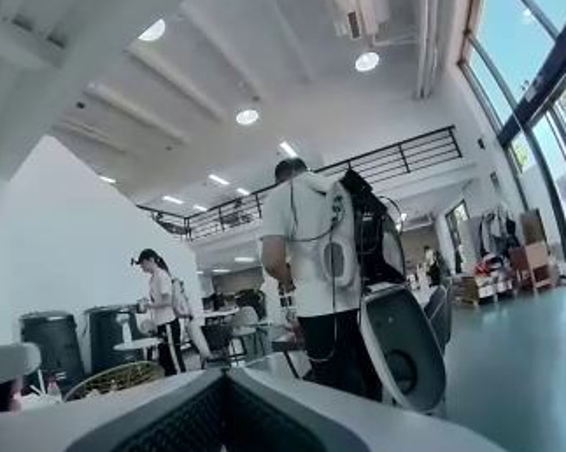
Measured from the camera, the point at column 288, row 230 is 1.14 m away.
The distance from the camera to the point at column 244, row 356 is 3.72 m.
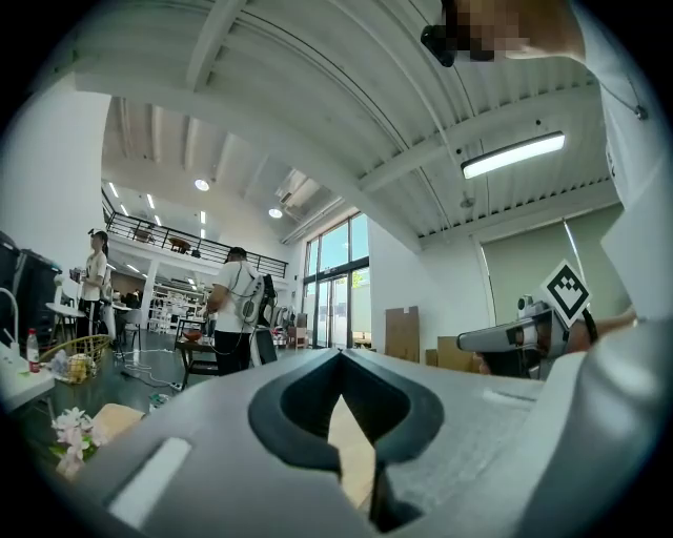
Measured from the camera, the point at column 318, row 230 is 6.07 m away.
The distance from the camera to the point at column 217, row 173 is 4.64 m.
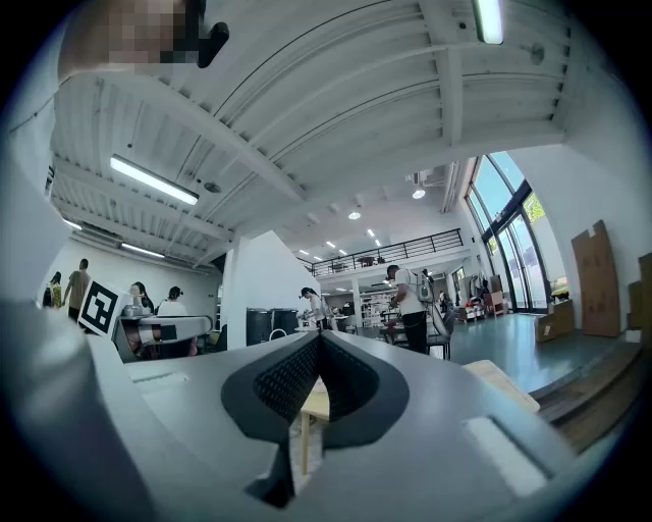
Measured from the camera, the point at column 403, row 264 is 6.34 m away.
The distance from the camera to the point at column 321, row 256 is 9.35 m.
